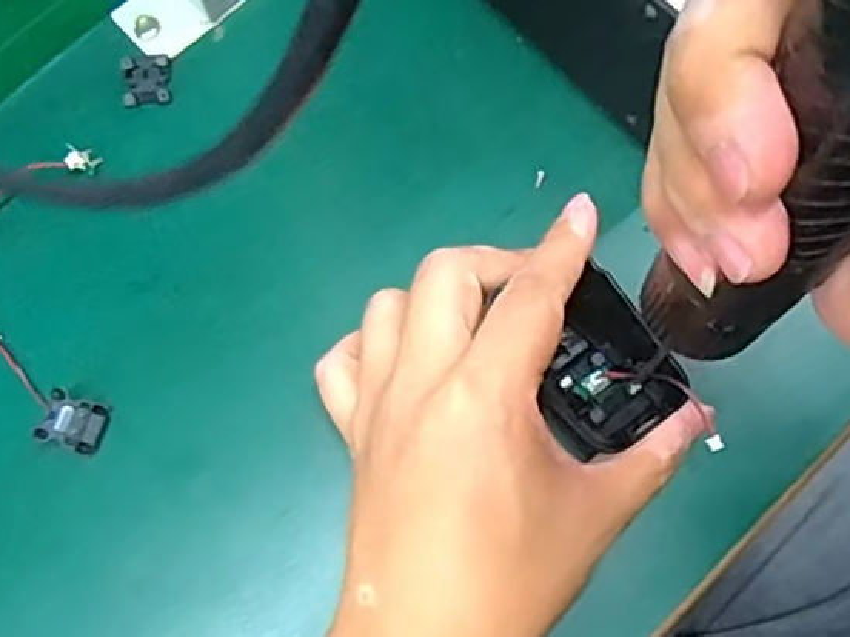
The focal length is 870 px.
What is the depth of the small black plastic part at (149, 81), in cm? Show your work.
Edges: (146, 56), (146, 104)
Actual size ≈ 2.2 cm
Size in the image = 104 - 56 = 48 px
Depth = focal length * actual size / size in the image = 870 * 2.2 / 48 = 39.9 cm
